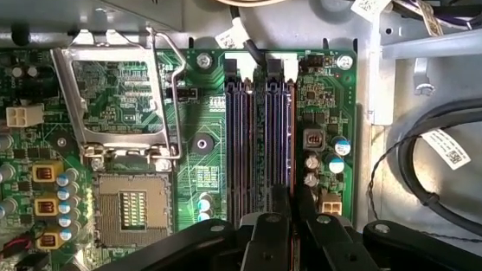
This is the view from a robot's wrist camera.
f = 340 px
the depth at the processor socket near (129, 205), in centimetres? Answer in JSON.
=> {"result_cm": 18.2}
For my lab report, what is the width of the processor socket near (129, 205), in centimetres? Answer in JSON.
=> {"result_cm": 4.0}
How far does the outermost sockets near (285, 137) lie from the point of view of this shot, in centimetres? Answer in JSON.
=> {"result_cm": 16.1}
